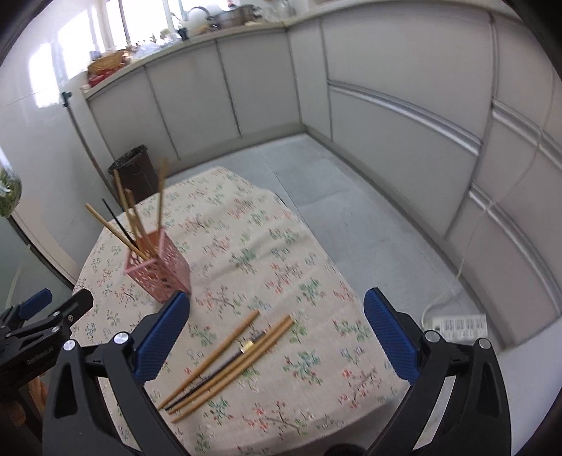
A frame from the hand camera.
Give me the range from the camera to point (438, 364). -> I'd estimate 4.5 centimeters.
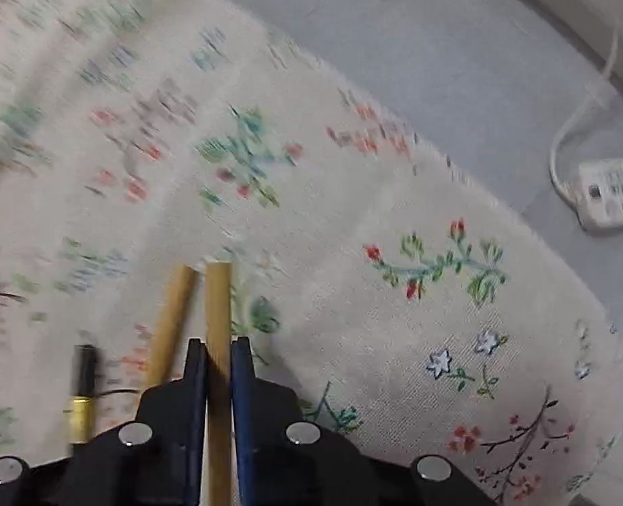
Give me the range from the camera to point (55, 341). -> I'd estimate 14.9 centimeters.
